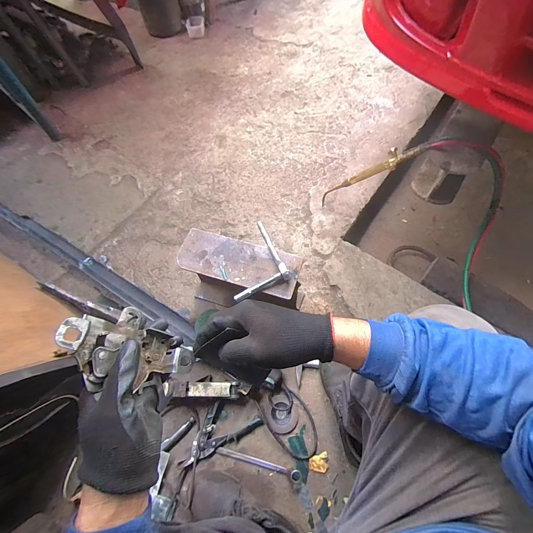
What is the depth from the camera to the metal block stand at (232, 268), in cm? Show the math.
Edges: (176, 258), (298, 288)
Actual size across the view ≈ 38.0 cm
Size in the image = √((298 − 176)² + (288 − 258)²) = 126 px
Focal length ≈ 270 px
Depth = focal length × actual size / size in the image = 270 × 38.0 / 126 = 81.4 cm
